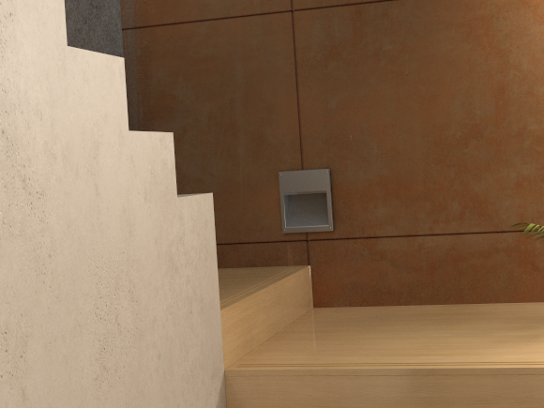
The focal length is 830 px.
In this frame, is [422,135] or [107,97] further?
[422,135]

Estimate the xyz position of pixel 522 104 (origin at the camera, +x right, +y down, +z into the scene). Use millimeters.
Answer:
(992, -392, 3204)

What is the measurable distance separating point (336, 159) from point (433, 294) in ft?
2.25

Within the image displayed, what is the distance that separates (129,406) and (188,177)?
175 cm

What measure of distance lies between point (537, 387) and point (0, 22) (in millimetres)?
1664

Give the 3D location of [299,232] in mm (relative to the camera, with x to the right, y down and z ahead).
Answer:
(118, 118, 3514)

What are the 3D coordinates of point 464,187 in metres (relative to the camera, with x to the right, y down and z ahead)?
(0.78, -0.07, 3.30)

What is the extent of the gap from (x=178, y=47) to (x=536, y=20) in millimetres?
1525

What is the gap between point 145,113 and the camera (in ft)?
12.2

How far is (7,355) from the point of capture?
162 cm

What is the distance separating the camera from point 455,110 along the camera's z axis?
329 centimetres

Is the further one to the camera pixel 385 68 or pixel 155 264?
pixel 385 68

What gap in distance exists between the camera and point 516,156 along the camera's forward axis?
127 inches

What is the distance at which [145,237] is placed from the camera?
7.04 ft

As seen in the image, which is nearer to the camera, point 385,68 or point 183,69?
point 385,68

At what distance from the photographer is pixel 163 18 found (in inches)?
144

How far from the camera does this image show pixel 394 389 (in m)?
2.43

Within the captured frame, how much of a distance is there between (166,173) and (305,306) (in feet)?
4.35

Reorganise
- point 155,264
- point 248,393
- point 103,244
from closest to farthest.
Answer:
1. point 103,244
2. point 155,264
3. point 248,393

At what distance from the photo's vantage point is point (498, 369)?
232 cm

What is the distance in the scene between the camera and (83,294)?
1.87 m

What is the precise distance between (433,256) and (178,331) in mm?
1398

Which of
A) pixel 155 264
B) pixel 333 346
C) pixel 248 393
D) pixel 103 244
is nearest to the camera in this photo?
pixel 103 244
